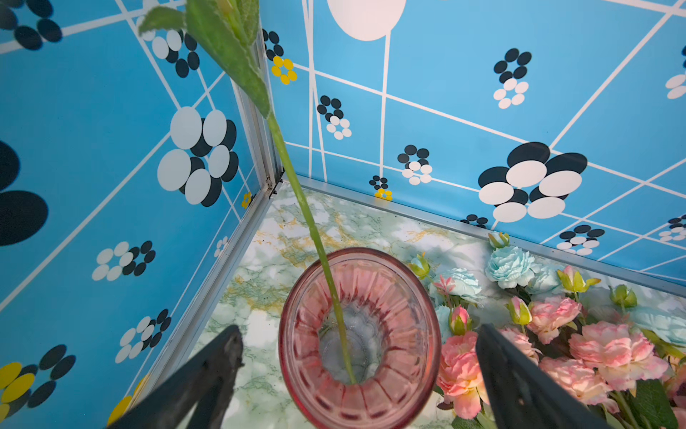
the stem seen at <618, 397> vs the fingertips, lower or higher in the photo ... lower
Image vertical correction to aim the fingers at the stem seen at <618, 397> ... down
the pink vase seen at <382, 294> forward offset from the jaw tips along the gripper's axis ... 7.4 centimetres
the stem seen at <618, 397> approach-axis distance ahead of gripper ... 8.7 centimetres
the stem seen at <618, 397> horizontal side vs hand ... right
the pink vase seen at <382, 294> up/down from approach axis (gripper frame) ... down: 5.7 centimetres
